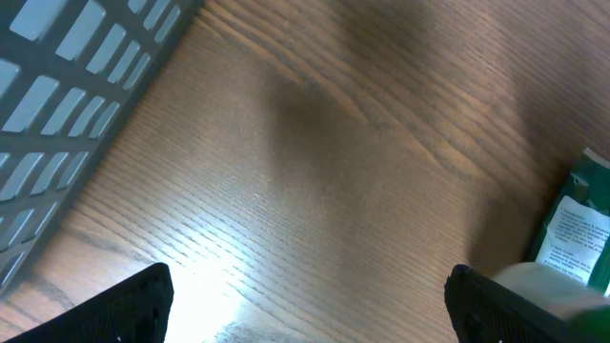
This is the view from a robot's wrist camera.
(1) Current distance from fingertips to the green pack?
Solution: approx. 0.29 m
